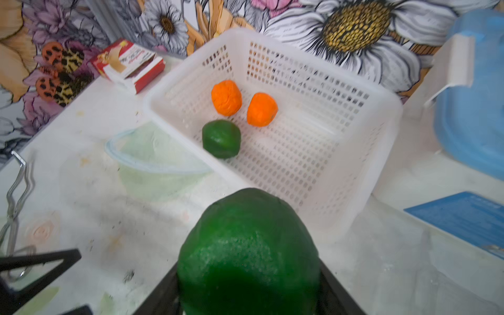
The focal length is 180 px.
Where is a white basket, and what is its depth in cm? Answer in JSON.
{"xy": [354, 191], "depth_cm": 21.5}
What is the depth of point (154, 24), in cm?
49.8
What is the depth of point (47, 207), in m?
0.322
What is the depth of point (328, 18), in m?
0.333
